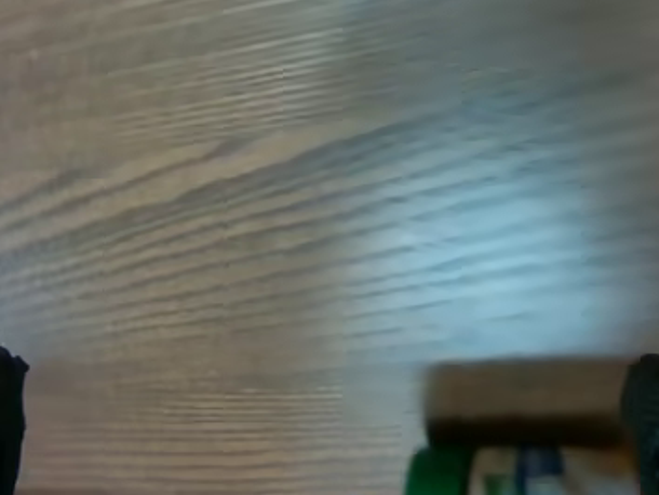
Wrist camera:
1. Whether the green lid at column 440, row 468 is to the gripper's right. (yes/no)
Yes
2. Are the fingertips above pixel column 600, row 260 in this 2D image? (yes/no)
No
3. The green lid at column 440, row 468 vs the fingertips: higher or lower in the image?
Lower
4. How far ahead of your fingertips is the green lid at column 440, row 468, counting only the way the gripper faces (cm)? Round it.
Around 9 centimetres
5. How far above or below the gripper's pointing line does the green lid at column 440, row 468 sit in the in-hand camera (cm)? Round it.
Down 14 centimetres
